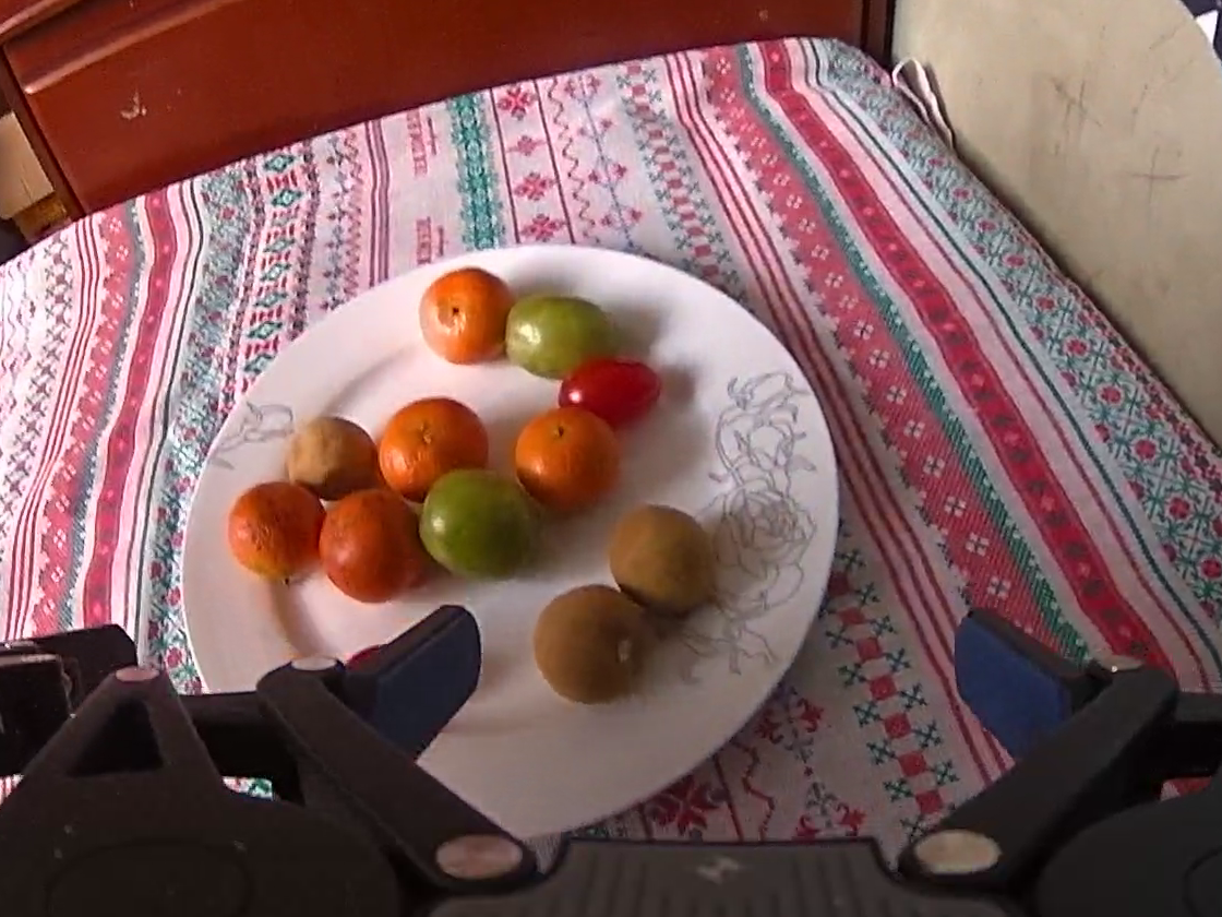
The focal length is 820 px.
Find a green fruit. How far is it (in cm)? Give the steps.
Position in the image: (476, 522)
Edges: (478, 469), (478, 576)
Size in the image = 576 - 469 = 107 px
Real size ~ 2.9 cm
Depth = focal length * real size / size in the image = 820 * 2.9 / 107 = 22.2 cm
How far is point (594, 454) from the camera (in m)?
0.225
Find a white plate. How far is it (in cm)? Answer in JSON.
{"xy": [737, 443], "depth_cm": 24.2}
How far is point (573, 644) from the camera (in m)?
0.188
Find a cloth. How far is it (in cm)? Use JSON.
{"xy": [1021, 467], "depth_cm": 23.9}
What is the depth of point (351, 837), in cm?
5.5
